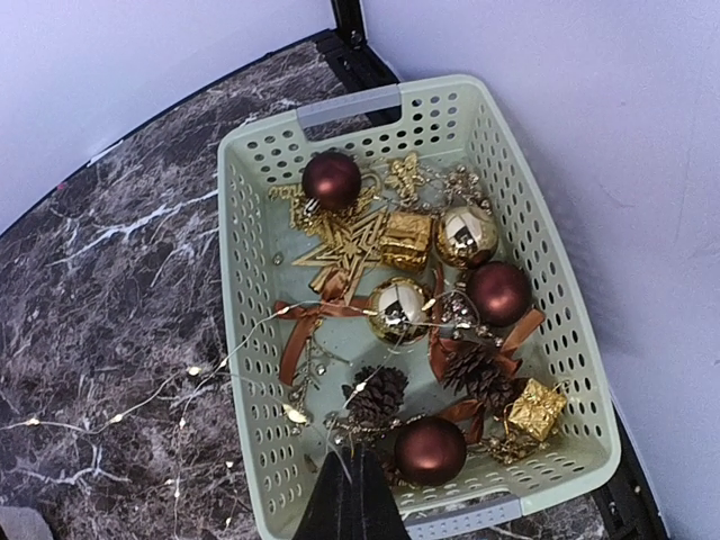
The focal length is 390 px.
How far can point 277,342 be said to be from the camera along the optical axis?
290 mm

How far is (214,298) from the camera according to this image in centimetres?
32.5

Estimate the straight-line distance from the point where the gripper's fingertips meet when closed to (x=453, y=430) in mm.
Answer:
157

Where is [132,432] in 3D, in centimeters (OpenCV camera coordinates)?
(-20.0, 14.9, 29.5)

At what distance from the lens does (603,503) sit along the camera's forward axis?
0.739 ft

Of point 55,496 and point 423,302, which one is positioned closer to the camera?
point 423,302

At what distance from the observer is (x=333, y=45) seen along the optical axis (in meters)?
0.430

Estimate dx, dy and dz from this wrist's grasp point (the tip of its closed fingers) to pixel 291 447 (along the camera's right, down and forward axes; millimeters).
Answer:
(-42, 74, 161)

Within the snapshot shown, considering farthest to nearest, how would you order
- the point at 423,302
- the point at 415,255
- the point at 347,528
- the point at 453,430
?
the point at 415,255 > the point at 423,302 > the point at 453,430 > the point at 347,528

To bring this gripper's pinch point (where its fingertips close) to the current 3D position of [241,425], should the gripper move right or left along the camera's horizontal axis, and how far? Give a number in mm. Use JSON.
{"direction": "left", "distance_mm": 62}

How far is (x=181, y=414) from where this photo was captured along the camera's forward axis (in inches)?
11.59

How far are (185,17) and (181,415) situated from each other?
0.429 metres

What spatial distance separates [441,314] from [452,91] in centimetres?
17.2

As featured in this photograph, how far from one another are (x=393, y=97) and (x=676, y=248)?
0.219 metres

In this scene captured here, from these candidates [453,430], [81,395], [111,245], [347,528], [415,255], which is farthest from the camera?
[111,245]

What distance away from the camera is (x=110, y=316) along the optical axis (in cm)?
33.8

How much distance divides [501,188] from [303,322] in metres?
0.186

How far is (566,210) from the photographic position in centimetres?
25.3

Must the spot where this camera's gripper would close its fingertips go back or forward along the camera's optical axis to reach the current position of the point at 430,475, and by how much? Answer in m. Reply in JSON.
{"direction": "forward", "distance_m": 0.122}

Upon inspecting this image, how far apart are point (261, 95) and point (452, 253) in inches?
11.35

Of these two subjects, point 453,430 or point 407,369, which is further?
point 407,369

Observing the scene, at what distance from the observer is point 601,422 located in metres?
0.176

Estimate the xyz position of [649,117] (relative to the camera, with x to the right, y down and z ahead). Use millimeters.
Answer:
(149, -76, 141)

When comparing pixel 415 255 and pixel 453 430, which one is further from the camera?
pixel 415 255

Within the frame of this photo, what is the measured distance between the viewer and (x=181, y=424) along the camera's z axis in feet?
0.954

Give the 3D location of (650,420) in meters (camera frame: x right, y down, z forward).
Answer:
(0.244, 0.121, 0.230)

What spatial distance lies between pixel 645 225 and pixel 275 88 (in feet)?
1.268
